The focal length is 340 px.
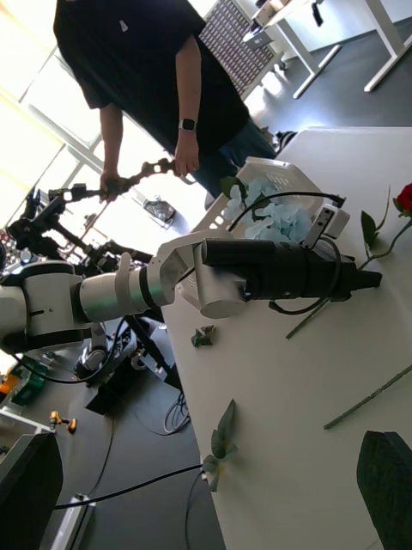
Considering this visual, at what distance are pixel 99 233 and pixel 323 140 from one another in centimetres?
386.2

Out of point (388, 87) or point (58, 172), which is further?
point (58, 172)

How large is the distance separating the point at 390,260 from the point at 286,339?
214mm

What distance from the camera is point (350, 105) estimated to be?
238.7cm

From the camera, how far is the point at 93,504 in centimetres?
201.4

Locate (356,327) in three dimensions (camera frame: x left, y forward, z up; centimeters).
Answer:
(-23.4, 50.8, -7.8)

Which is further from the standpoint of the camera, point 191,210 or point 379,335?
point 191,210

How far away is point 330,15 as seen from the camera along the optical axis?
2.826m

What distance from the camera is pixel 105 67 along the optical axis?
1.092 m

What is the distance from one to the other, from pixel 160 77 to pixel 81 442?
8.455 feet

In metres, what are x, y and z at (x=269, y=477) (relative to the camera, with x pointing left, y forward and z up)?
(-0.097, 0.477, -0.287)

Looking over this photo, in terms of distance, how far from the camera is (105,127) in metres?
1.250

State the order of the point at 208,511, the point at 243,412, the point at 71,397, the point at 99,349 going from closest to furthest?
the point at 243,412 < the point at 208,511 < the point at 99,349 < the point at 71,397

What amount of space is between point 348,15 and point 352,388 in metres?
3.351

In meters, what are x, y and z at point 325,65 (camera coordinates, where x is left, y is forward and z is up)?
(-1.147, 3.090, 1.949)

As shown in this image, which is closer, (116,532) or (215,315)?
(215,315)

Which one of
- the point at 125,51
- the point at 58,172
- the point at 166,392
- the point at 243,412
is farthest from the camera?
the point at 58,172

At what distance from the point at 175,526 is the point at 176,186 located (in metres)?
3.633

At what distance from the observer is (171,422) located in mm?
1927

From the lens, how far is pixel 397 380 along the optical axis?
1.380ft

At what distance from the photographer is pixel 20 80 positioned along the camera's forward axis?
375.7 centimetres

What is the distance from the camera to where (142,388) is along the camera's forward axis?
7.827 feet

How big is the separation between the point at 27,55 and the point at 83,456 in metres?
4.088
